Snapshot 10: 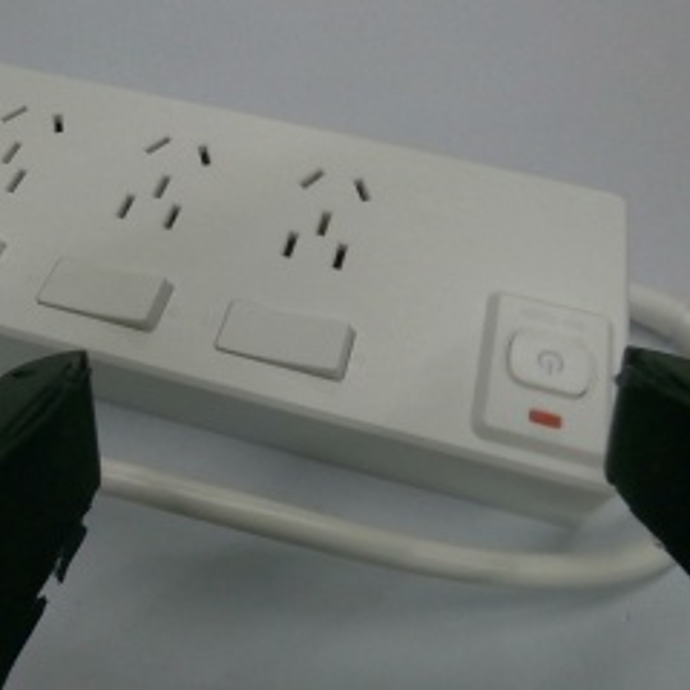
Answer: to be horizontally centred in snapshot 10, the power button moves left.
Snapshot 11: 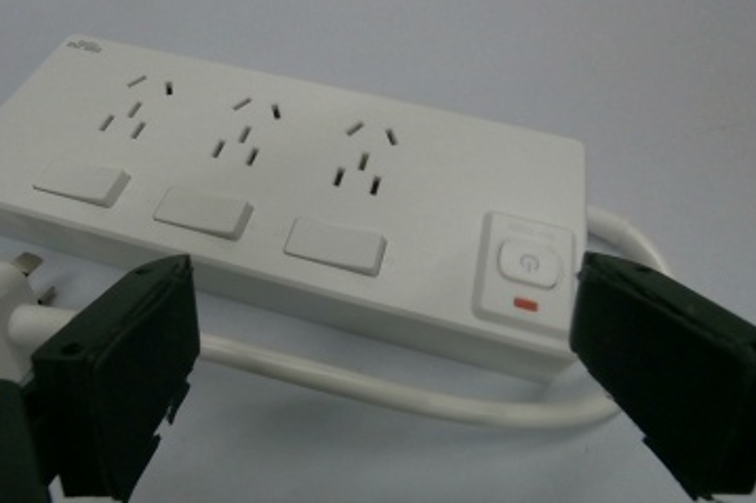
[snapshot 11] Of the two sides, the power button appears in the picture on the right.
